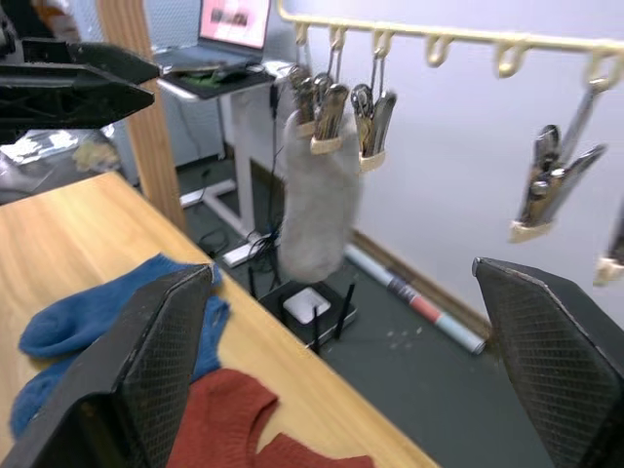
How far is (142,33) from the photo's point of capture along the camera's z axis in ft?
1.368

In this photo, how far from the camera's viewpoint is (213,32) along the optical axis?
52.73 inches

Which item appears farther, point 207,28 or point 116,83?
point 207,28

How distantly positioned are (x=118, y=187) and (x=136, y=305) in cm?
52.5

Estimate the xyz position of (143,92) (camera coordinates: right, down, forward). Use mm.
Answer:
(-81, -68, 182)

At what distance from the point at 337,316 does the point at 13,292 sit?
33.89 inches

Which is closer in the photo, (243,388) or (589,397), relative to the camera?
(589,397)

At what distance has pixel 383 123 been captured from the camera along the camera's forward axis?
0.229 meters

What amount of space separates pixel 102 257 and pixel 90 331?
0.380 feet

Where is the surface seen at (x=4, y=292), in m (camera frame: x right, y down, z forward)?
(-0.305, 0.060, 0.371)

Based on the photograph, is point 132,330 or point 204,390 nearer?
point 132,330

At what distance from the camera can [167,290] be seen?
79 mm

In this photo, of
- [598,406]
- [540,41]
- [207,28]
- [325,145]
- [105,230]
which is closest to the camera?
[598,406]

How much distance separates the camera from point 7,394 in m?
0.292

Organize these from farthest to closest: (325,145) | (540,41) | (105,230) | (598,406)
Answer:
(105,230)
(325,145)
(540,41)
(598,406)

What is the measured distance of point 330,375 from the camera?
0.322m

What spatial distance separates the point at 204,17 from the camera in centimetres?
135.4

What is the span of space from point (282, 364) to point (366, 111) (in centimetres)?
22.1

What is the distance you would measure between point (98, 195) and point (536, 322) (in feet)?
1.832

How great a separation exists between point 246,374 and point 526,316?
26.8 centimetres

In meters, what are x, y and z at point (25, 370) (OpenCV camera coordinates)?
(-0.235, 0.114, 0.307)

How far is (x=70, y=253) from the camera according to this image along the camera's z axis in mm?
421

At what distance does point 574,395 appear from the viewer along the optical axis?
2.61 inches
